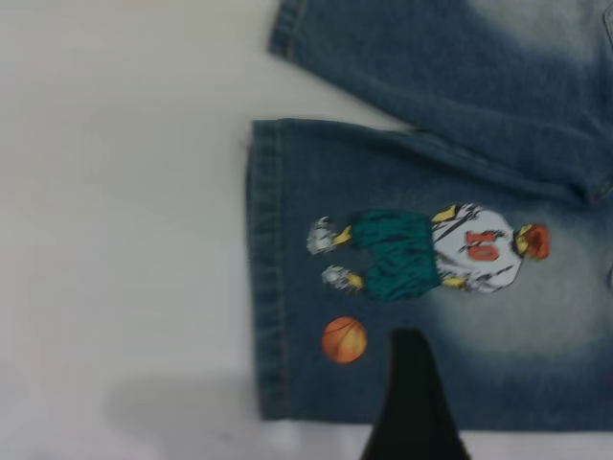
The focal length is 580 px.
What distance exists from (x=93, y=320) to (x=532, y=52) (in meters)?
0.378

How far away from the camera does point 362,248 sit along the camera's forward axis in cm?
38.7

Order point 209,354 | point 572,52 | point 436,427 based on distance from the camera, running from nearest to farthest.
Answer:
point 436,427
point 209,354
point 572,52

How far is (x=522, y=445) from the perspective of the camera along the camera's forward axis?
1.193 feet

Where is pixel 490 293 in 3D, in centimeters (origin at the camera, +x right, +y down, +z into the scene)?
(11.9, 3.9, 39.4)

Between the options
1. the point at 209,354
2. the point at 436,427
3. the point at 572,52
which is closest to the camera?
the point at 436,427

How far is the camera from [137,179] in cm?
37.8

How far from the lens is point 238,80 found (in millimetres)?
418

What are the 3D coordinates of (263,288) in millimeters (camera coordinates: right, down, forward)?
(-31, 33, 366)

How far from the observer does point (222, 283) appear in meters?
0.364

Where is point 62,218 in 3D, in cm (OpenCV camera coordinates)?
(-15.2, -1.1, 36.0)

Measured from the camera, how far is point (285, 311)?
14.30 inches

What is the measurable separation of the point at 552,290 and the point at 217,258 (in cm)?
22.7

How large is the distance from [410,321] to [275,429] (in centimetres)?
10.8

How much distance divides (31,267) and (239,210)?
12.8cm

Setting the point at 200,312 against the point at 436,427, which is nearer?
the point at 436,427

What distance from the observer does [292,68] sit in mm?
430

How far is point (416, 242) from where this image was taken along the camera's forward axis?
39.7cm

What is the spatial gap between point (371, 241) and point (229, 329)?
0.358 ft

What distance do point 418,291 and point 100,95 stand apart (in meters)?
0.248

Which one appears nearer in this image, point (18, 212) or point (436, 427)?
point (436, 427)

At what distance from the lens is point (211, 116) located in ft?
1.326
